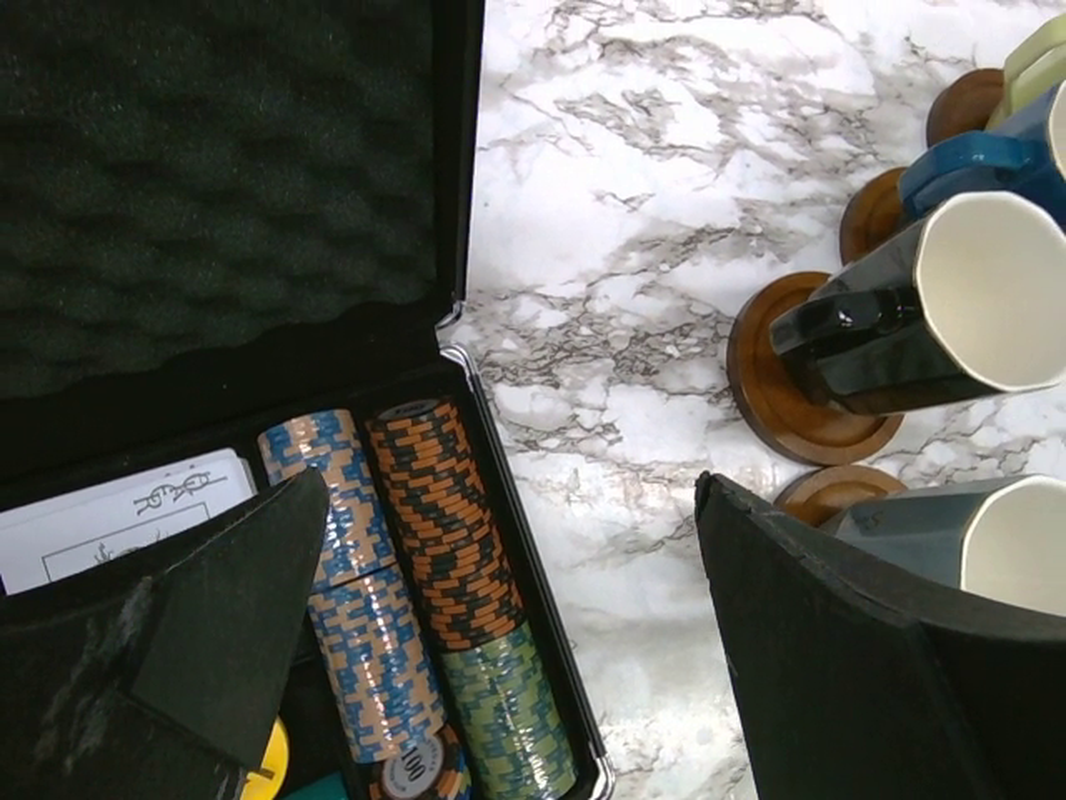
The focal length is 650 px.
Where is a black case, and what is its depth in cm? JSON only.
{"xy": [87, 425], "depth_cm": 24.6}
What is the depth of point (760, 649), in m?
0.109
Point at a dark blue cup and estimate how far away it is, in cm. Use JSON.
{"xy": [1020, 157], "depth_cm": 28.0}
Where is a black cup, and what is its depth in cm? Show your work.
Location: (950, 315)
Endpoints: (907, 227), (938, 404)
Size in pixels = √((938 - 907)² + (404 - 227)²) = 180 px
Actual size ≈ 7.5 cm
Depth = focal length · actual size / size in pixels = 650 · 7.5 / 180 = 27.1 cm
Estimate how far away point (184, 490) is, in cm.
25.9
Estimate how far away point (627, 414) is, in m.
0.339
